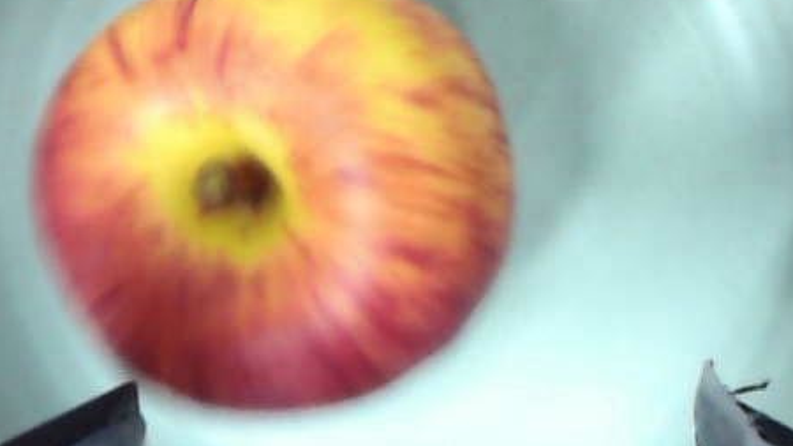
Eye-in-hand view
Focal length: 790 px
> The plate at (702, 13) stays where it is. Does the apple need to be moved left or right to reach it?
[A] left
[B] right
[B] right
> Seen from the camera, does the plate at (702, 13) have to move closer or farther to get over to the apple?
[A] farther
[B] closer
[B] closer
> which way does the plate at (702, 13) move in the image to get to the apple, up or down?
[A] down
[B] up
[A] down
